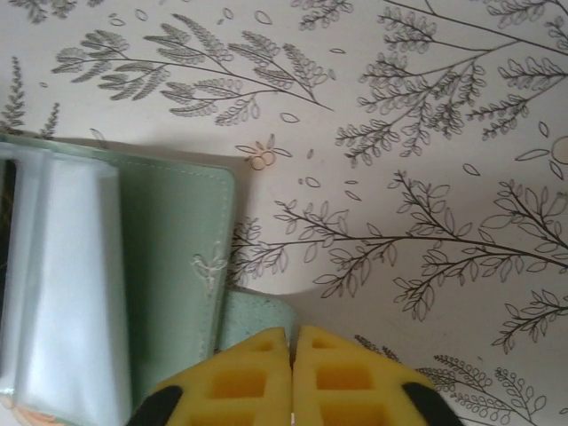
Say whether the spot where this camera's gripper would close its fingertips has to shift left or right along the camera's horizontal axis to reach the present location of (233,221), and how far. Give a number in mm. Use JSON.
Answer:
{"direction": "left", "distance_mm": 20}

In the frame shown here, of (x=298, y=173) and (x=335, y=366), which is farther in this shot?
(x=298, y=173)

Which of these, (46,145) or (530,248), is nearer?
(530,248)

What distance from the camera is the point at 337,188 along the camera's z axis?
11.6 cm

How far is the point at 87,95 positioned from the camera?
0.439 ft

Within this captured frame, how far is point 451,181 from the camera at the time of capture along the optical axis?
0.360ft

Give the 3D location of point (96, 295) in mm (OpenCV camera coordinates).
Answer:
(-64, 28, 116)

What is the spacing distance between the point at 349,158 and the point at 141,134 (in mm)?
77

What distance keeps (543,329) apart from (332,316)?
64 millimetres

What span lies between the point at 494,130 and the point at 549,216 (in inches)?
1.22

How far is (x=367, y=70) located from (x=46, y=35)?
0.418 ft

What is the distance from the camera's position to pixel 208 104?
125 mm

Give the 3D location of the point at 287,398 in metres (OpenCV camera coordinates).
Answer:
(0.000, 0.033, 0.060)

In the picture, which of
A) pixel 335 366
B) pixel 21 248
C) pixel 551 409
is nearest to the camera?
pixel 335 366

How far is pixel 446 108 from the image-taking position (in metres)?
0.11

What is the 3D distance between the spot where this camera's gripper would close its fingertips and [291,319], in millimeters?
25

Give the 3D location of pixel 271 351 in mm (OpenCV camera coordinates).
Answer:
(-4, 31, 78)

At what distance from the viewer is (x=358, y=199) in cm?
11.5

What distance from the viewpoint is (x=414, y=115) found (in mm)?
112

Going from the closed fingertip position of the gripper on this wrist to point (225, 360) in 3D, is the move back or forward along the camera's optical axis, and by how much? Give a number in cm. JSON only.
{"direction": "back", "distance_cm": 2.1}

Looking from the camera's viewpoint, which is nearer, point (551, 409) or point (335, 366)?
point (335, 366)

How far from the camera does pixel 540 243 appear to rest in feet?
0.34

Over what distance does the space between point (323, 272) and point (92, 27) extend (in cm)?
12.8

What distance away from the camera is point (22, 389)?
0.13 meters

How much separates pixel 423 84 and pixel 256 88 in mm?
56

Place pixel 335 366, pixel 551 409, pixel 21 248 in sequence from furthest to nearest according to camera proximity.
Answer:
pixel 21 248, pixel 551 409, pixel 335 366

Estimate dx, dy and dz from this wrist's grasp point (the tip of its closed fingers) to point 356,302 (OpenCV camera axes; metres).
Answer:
(0.022, -0.006, 0.022)
